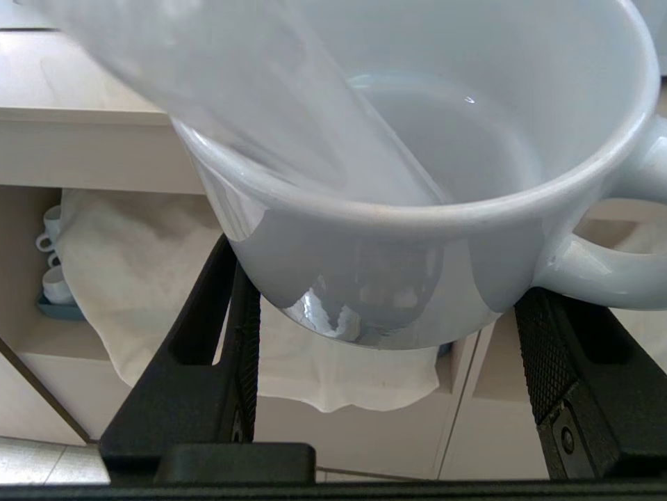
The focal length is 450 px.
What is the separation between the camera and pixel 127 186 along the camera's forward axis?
53.1 centimetres

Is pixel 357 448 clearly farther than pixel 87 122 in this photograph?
Yes

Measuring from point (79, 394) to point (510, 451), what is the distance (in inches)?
33.79

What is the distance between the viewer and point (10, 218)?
828mm

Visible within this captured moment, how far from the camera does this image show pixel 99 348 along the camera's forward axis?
847 mm

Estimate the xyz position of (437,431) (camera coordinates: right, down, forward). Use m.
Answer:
(0.193, 0.335, 0.836)

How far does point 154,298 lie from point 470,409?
0.579m

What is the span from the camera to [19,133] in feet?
1.638

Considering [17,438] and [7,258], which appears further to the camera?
[17,438]

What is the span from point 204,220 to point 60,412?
587 millimetres

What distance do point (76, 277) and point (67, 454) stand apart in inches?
22.25

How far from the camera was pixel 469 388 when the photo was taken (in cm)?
72.3

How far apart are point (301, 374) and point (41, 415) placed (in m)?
0.631

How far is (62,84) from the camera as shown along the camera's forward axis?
0.514m

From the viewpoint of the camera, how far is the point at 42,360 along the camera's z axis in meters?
0.859

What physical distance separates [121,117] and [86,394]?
692mm

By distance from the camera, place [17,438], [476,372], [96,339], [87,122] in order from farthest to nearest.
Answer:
1. [17,438]
2. [96,339]
3. [476,372]
4. [87,122]

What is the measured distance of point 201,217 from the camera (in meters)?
0.766

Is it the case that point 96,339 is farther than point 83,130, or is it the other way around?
point 96,339

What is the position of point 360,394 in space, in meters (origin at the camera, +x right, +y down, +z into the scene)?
(0.047, 0.241, 0.765)

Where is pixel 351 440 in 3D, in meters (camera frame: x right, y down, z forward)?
(0.038, 0.378, 0.907)

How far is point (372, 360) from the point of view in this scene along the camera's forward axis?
75.3 cm

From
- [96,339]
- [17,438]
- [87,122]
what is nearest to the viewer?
[87,122]
